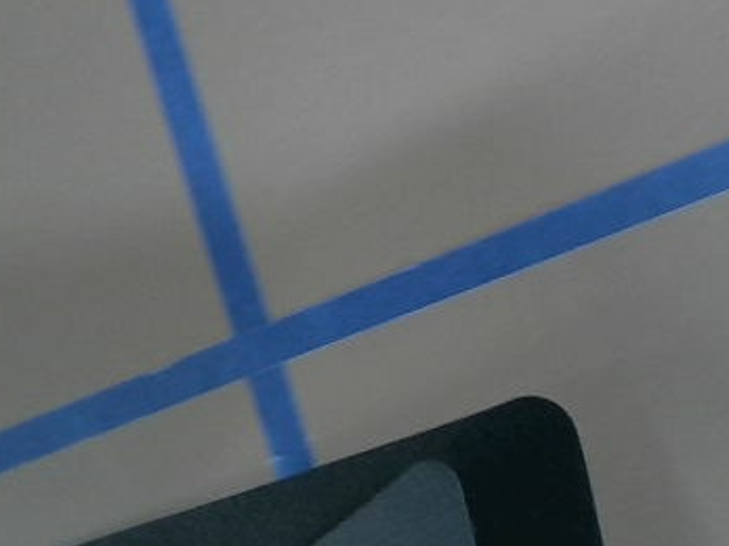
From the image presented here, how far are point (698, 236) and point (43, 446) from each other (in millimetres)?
175

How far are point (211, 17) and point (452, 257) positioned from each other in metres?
0.091

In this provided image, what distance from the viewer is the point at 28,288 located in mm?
266

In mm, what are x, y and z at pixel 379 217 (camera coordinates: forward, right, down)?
(243, 4, -14)

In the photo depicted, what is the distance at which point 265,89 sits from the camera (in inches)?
9.99

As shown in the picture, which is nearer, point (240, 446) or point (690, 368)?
point (690, 368)

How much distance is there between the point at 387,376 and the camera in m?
0.235

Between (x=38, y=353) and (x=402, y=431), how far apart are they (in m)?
0.102

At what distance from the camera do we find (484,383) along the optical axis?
23.0 cm

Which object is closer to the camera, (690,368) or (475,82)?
(690,368)

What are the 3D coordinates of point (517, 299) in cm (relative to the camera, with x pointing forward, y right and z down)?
(23.0, 3.7, 0.6)

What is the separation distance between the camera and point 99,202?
26.3 cm

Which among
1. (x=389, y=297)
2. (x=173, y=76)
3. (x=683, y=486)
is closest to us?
(x=683, y=486)

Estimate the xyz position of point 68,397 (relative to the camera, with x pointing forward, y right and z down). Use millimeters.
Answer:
(259, -78, 33)

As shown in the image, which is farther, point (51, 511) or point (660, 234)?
point (51, 511)

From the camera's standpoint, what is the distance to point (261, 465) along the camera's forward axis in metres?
0.240

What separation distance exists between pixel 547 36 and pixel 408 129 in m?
0.040

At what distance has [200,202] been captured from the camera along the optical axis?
0.828 feet

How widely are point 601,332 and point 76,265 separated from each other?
139mm

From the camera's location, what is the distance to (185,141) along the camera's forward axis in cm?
25.5

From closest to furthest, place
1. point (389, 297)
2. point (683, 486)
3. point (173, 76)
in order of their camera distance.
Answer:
point (683, 486) < point (389, 297) < point (173, 76)

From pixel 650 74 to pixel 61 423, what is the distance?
17.3cm

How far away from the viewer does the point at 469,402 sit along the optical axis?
0.230 meters
